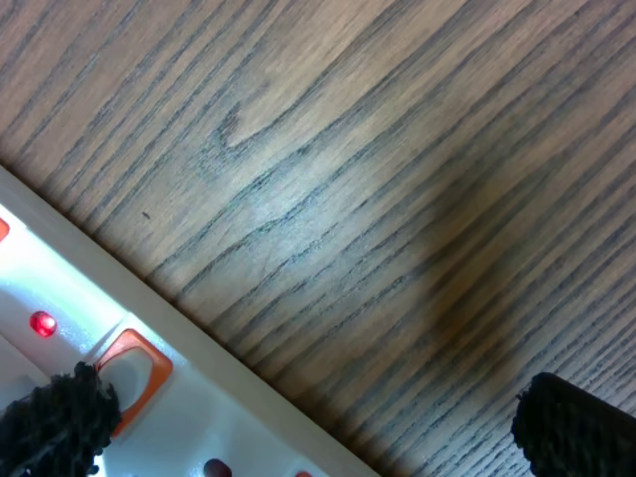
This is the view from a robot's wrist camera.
quick q: pixel (578, 81) under 0.046 m from the cam? -> No
please estimate depth for pixel (399, 268)
(in m) Tell me briefly. -> Pixel (399, 268) sits about 0.114 m away.
If you stretched a string from pixel (399, 268) straight to pixel (93, 282), how long would it be in m? Tell me briefly. -> ~0.078 m
Report the depth value at pixel (93, 282). (in m) Tell me briefly. -> Approximately 0.106 m.
What distance separates pixel (567, 412) from the camera in m? Tell me briefly. -> Close to 0.079 m.
